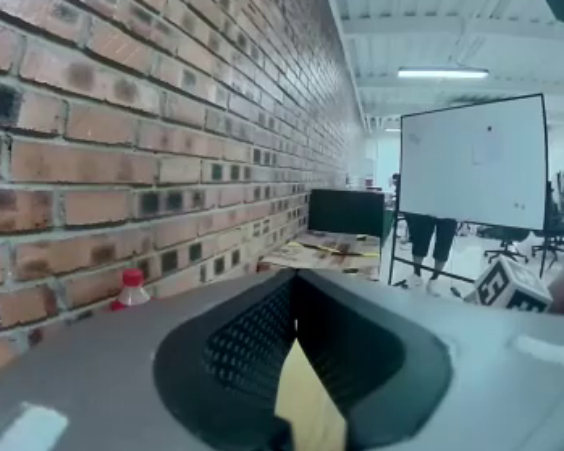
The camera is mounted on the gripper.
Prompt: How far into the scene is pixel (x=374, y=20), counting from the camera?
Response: 75.5 inches

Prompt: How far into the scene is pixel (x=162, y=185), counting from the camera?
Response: 17.3 inches

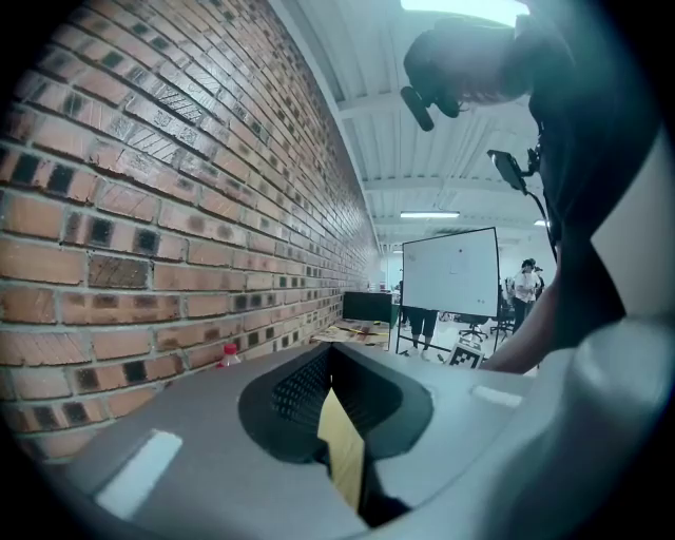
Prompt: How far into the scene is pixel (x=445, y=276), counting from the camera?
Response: 55.7 inches

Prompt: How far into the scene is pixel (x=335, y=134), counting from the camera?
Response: 44.3 inches

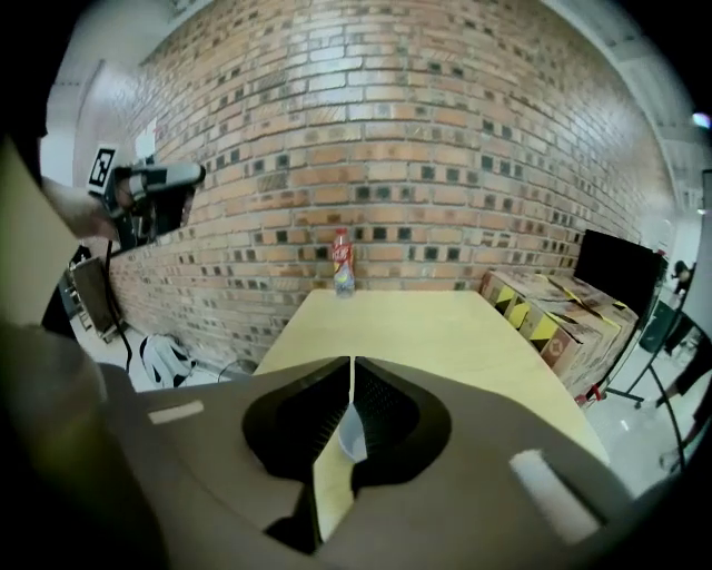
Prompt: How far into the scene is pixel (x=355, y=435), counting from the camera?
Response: 6.3 inches

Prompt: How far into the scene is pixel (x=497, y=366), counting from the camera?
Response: 8.7 inches

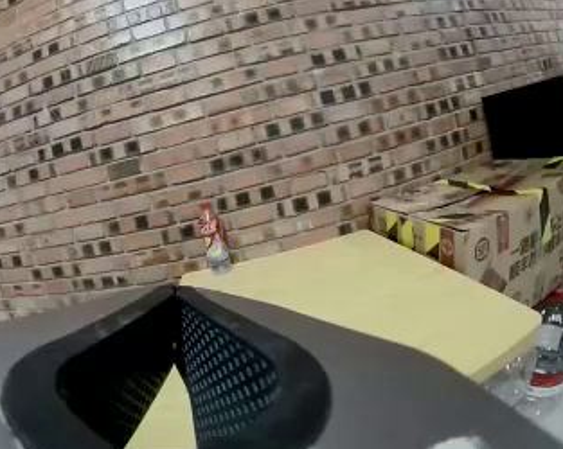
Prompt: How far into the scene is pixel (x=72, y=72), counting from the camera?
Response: 20.7 inches

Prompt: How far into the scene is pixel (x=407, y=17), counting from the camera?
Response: 28.3 inches

